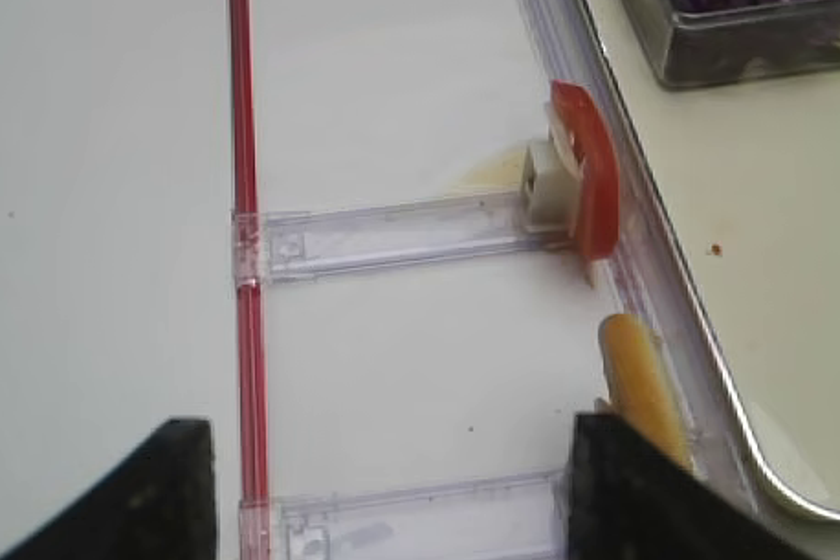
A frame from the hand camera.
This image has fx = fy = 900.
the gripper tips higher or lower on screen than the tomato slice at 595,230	lower
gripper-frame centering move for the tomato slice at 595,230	8.6cm to the right and 4.7cm down
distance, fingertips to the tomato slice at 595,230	26.0cm
